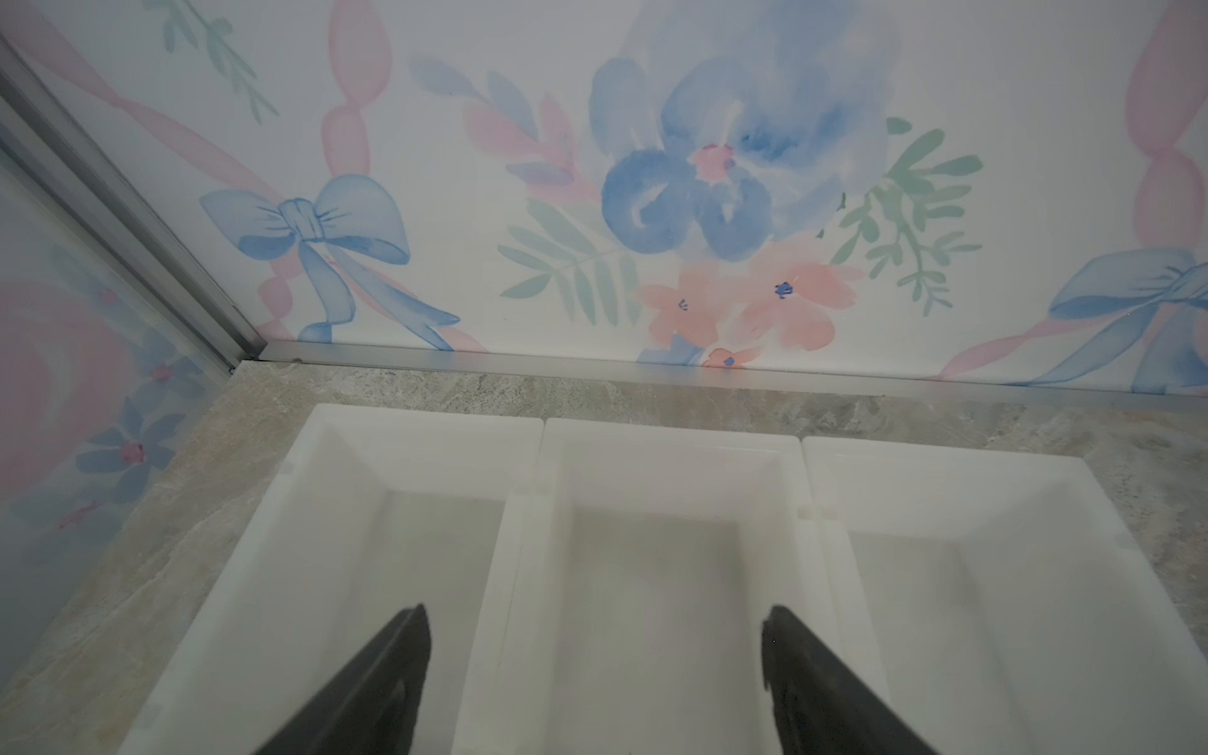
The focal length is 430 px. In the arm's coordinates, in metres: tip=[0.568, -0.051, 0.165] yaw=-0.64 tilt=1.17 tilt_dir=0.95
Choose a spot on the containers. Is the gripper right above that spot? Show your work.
Containers: at (671, 438)
Going straight down, the gripper lands at: (605, 707)
Offset right in the picture ~ 0.036 m
Offset up in the picture ~ 0.091 m
Picture right, in the arm's axes = (cos(yaw), sin(yaw)) = (cos(-0.64), sin(-0.64)) = (0.802, -0.597)
Picture up, in the arm's axes = (-sin(yaw), cos(yaw)) = (0.597, 0.802)
Move = offset right * picture right + offset up * picture up = 0.036 * (0.802, -0.597) + 0.091 * (0.597, 0.802) = (0.083, 0.051) m
Goal = tip + move = (0.568, -0.051) + (0.083, 0.051) = (0.651, 0.000) m
Length of the move = sqrt(0.083**2 + 0.051**2) = 0.097 m
Lined up (within 0.02 m)? 0.097 >= 0.02, so no
